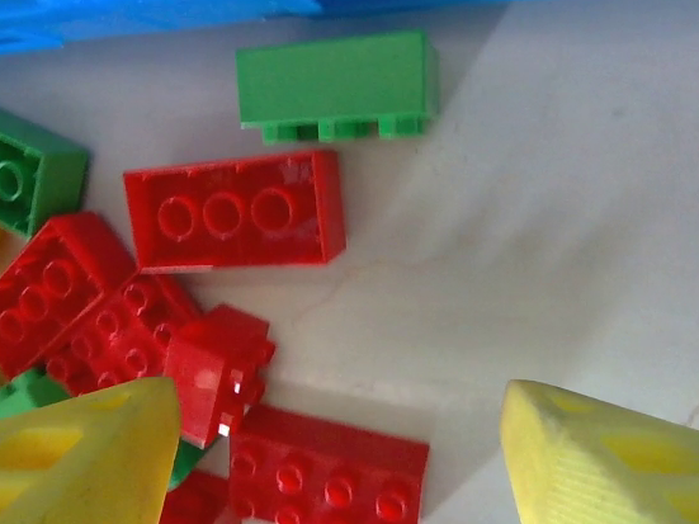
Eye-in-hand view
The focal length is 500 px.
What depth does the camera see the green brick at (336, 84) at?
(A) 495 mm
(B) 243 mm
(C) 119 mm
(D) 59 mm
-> (C) 119 mm
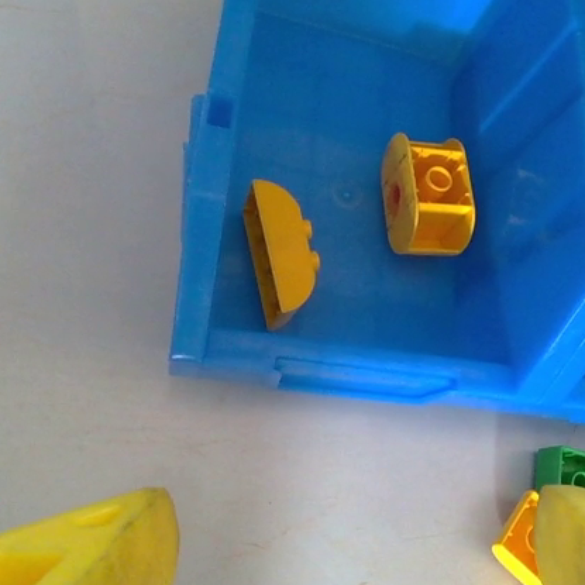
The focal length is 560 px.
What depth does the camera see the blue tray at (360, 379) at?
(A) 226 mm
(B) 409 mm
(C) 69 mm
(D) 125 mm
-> (A) 226 mm
